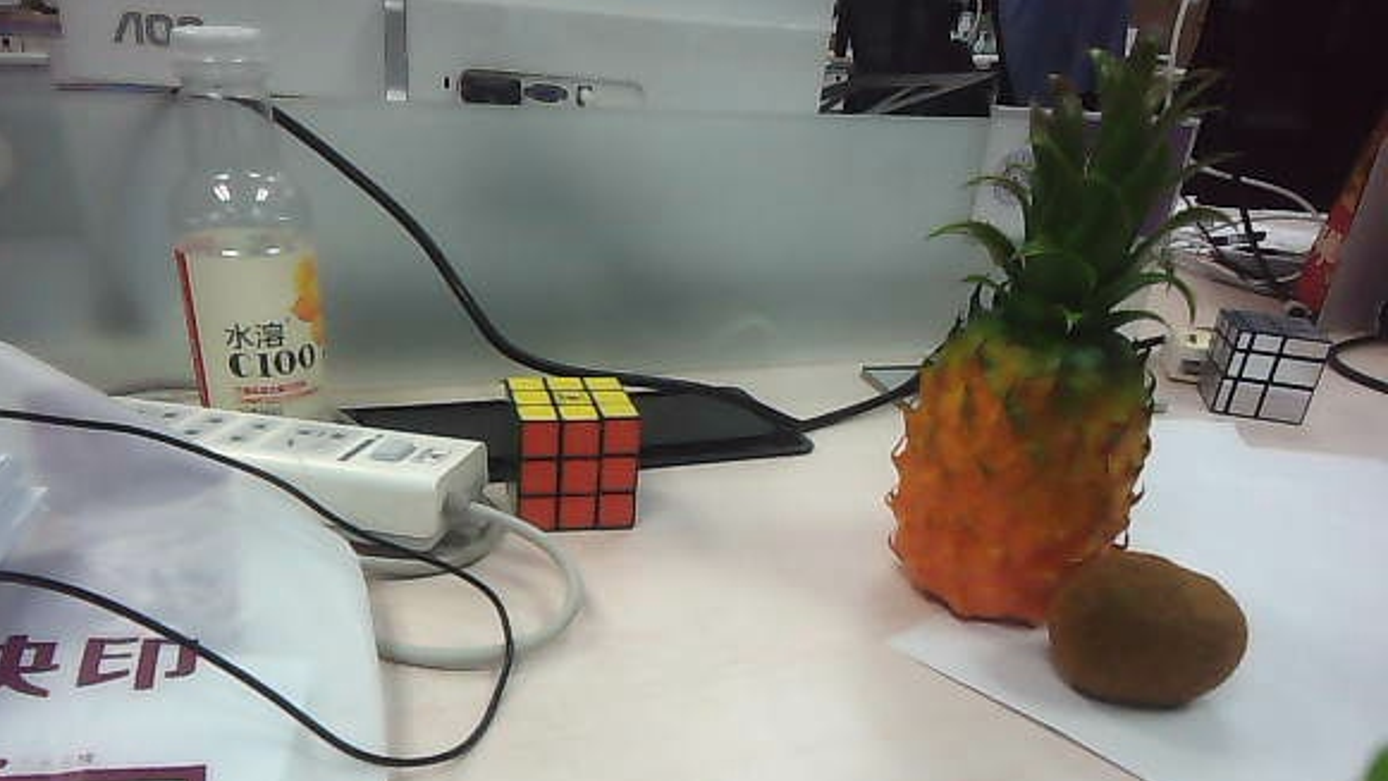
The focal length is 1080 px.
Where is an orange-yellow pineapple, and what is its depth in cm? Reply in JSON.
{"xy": [1018, 469], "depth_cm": 42.6}
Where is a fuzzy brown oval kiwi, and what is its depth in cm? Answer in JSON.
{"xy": [1150, 624], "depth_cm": 39.6}
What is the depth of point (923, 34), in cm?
237.7
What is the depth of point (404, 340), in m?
0.677
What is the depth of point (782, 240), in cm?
72.6
